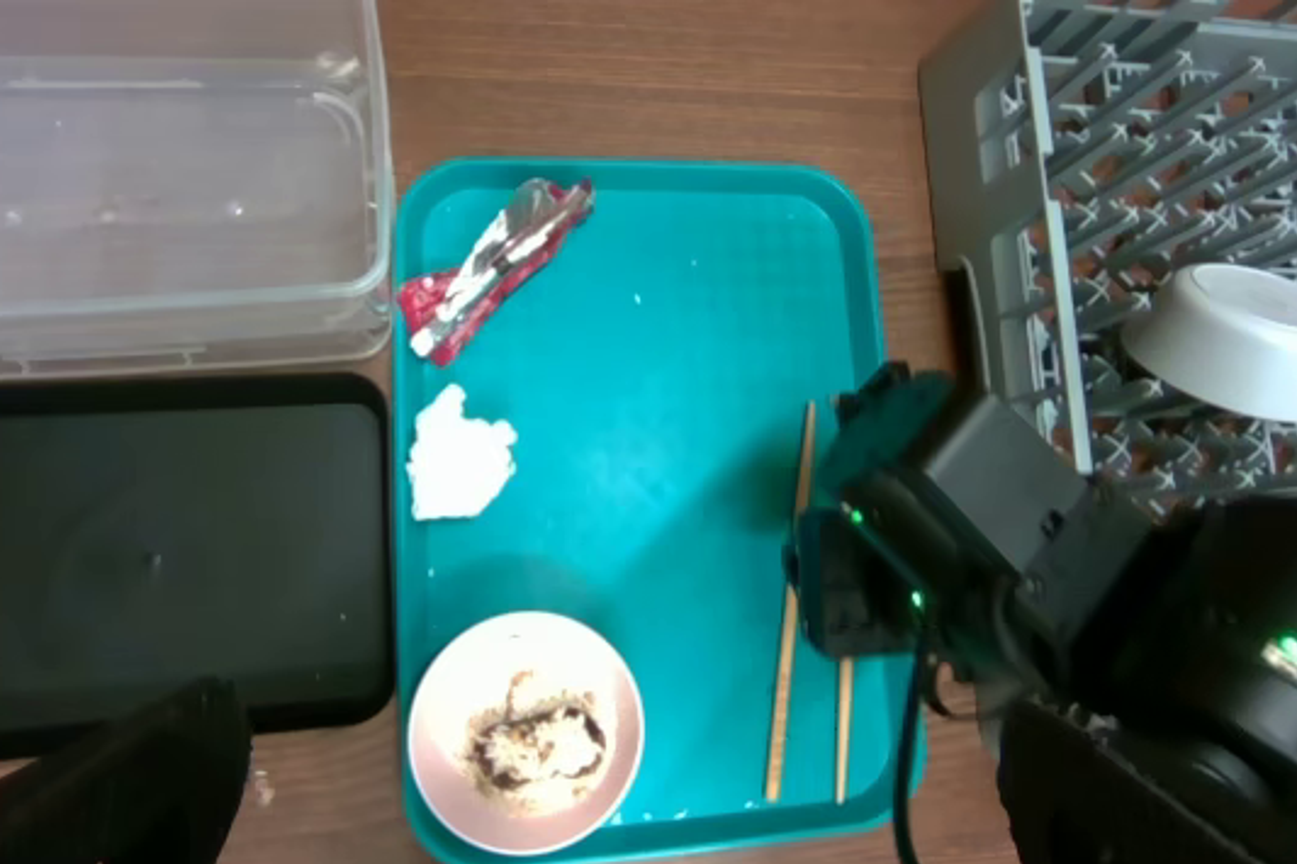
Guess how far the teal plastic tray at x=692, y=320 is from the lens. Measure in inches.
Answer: 19.8 inches
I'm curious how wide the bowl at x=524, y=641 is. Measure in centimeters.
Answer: 12.1 centimeters
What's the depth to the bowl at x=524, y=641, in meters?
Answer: 0.432 meters
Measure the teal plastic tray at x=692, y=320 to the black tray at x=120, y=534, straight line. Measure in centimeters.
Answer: 35.2 centimeters
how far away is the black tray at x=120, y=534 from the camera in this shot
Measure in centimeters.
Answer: 43.1 centimeters
